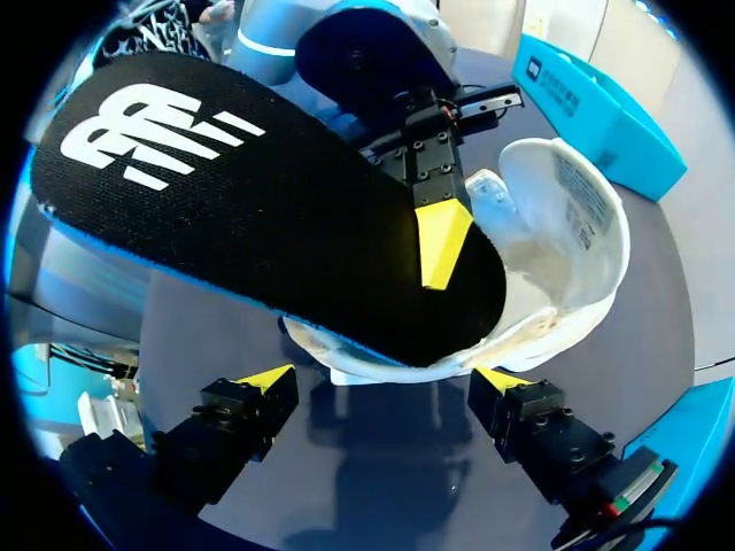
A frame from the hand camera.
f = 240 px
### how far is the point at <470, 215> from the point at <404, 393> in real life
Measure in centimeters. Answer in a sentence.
The point at <404, 393> and the point at <470, 215> are 14.4 cm apart.

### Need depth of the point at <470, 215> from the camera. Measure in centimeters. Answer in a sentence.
The point at <470, 215> has a depth from the camera of 10.1 cm.

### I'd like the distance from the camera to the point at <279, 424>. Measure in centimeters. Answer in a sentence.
The z-distance from the camera to the point at <279, 424> is 8.0 cm.

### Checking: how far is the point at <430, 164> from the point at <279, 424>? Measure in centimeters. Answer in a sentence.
In the real scene, the point at <430, 164> and the point at <279, 424> are separated by 13.3 cm, point to point.

